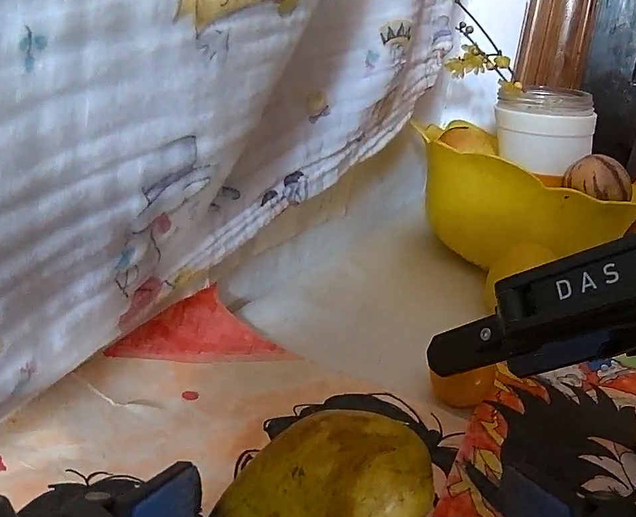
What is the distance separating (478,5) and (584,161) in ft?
0.907

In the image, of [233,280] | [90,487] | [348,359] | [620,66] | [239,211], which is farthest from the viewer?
[620,66]

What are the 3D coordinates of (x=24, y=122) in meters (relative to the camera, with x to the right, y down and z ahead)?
(-0.067, -0.034, 0.097)

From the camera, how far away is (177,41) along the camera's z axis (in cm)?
13.0

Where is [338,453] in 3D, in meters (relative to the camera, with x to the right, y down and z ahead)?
(0.006, 0.055, 0.132)

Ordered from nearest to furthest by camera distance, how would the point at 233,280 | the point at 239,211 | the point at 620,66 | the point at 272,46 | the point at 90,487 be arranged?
the point at 90,487 < the point at 272,46 < the point at 239,211 < the point at 233,280 < the point at 620,66

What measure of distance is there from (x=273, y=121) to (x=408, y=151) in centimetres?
25.7

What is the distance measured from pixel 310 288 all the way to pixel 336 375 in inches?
3.38

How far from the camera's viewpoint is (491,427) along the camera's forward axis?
0.219m

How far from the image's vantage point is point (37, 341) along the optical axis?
12.8cm

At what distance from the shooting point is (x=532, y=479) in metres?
0.110

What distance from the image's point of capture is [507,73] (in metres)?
0.488

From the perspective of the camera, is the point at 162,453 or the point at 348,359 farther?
the point at 348,359

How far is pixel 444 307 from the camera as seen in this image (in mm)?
322

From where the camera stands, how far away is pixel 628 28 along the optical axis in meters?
0.572

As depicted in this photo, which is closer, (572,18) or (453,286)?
(453,286)

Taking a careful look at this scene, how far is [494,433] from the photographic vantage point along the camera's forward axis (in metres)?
0.215

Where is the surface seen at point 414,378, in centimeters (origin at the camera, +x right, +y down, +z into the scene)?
(5.1, 6.2, 25.0)

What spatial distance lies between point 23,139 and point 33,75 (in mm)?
15

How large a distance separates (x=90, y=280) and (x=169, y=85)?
0.204 feet

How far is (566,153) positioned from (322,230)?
0.192 metres

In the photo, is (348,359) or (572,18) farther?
(572,18)

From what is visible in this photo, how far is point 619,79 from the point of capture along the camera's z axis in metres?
0.606
